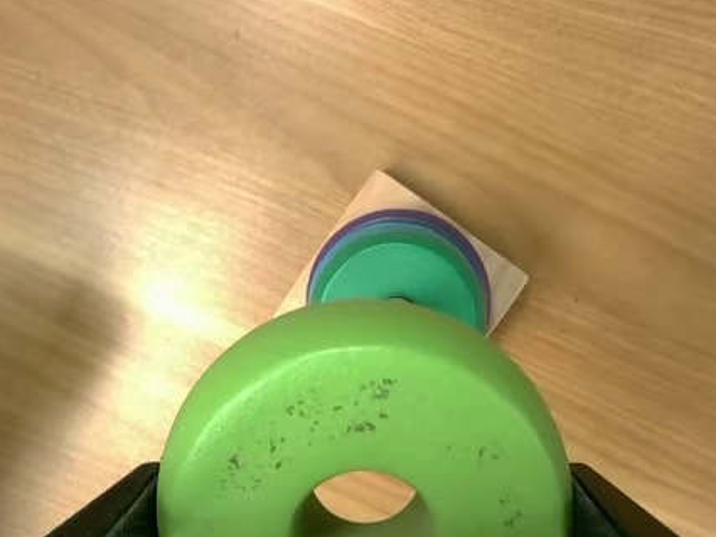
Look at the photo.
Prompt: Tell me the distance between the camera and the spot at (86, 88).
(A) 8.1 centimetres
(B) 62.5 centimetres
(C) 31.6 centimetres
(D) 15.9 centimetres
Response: C

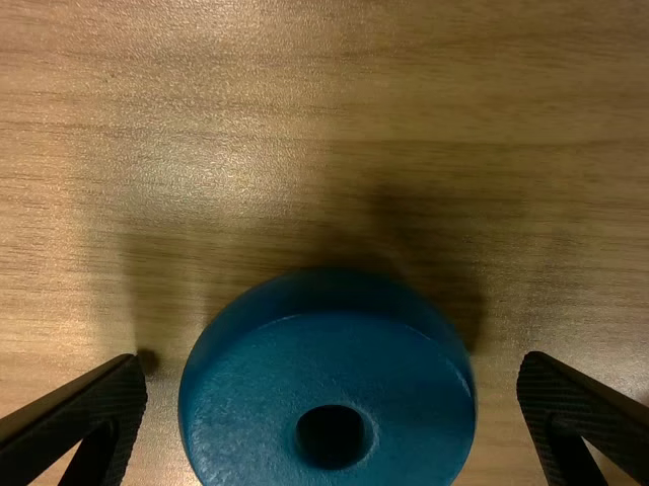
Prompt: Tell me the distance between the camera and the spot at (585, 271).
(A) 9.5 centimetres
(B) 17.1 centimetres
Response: A

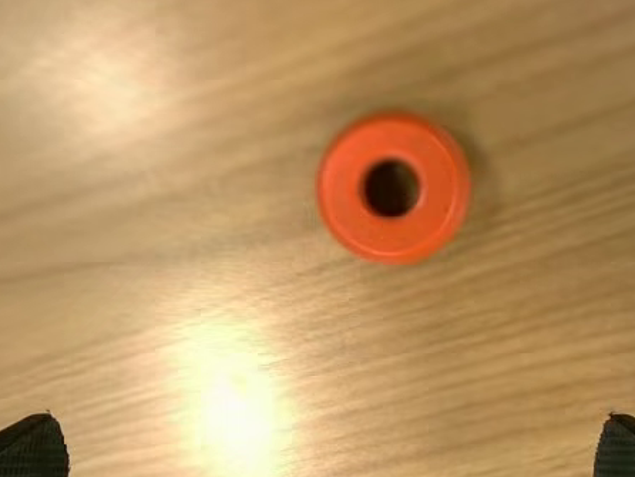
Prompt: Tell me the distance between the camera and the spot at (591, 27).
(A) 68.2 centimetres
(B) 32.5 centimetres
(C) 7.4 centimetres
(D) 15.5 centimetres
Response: D

